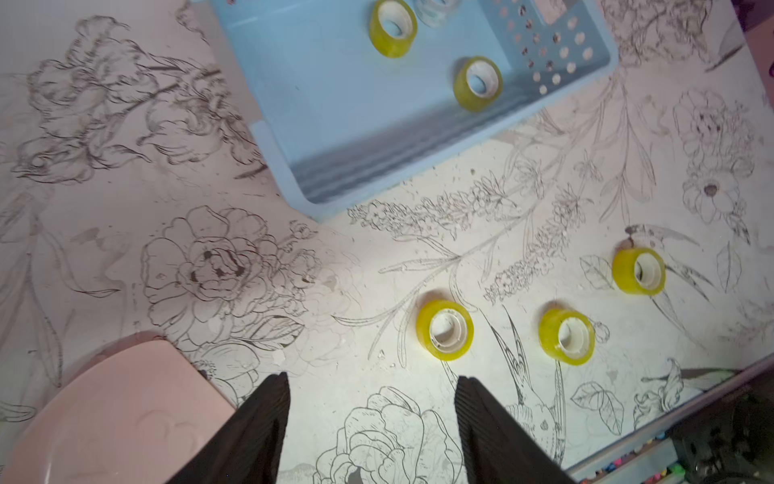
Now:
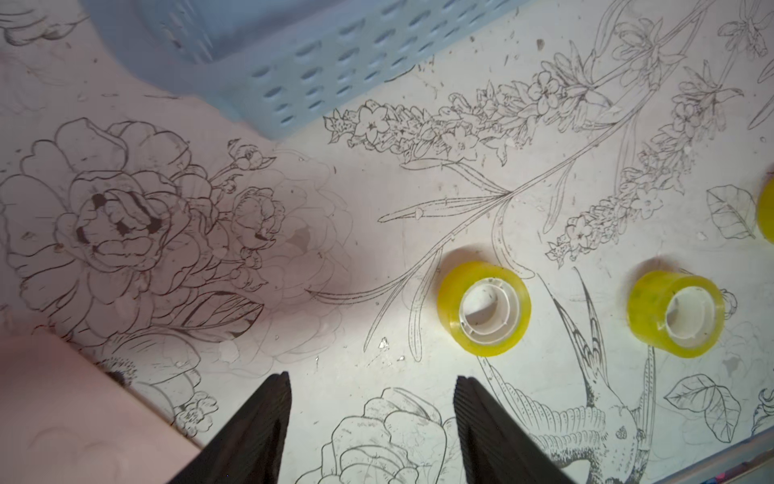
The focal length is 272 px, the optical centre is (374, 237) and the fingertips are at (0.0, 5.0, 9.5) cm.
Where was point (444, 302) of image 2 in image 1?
[420, 326]
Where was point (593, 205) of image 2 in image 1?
[511, 265]
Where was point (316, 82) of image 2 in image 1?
[350, 196]
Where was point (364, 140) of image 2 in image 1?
[371, 223]
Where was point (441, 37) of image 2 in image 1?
[416, 168]
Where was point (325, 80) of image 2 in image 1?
[354, 195]
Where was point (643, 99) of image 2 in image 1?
[535, 203]
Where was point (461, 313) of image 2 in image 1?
[431, 333]
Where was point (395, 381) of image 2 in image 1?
[388, 381]
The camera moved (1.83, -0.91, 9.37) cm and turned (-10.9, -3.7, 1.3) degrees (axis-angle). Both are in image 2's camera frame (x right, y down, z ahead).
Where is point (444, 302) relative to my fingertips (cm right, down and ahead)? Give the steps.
In image 1: (420, 326)
Lens distortion: small, but non-square pixels can throw off triangulation
Depth ≈ 15.5 cm
Right of the camera ≈ 4.0 cm
Down from the camera ≈ 3.5 cm
Offset = (right, down, depth) − fingertips = (4.0, 3.5, 15.5) − (0.0, 5.0, 9.5) = (4.0, -1.5, 6.0) cm
Between the fingers? no
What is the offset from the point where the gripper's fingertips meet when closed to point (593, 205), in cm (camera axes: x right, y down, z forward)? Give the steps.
In image 1: (511, 265)
Lens distortion: small
Without the rotation = (511, 265) rotated by (10.9, 3.7, -1.3) degrees = (534, 210)
Disparity in x = 534 − 593 = -59 px
Pixels from centre = 534 − 374 = 160 px
Depth = (focal length × move right − pixels from centre × move ahead) ÷ disparity = (272 × 1.83 − 160 × 9.37) ÷ (-59) = (497.76 − 1499.2) ÷ (-59) = -1001.44 ÷ (-59) = 17.0 cm
Right of the camera = (x − centre x) × depth ÷ focal length = (593 − 374) × 17.0 ÷ 272 = 13.7 cm
Down from the camera = (y − centre y) × depth ÷ focal length = (205 − 237) × 17.0 ÷ 272 = -2.0 cm
Offset = (right, down, depth) − fingertips = (13.7, -2.0, 17.0) − (0.0, 5.0, 9.5) = (13.7, -7.0, 7.5) cm
Between the fingers? no
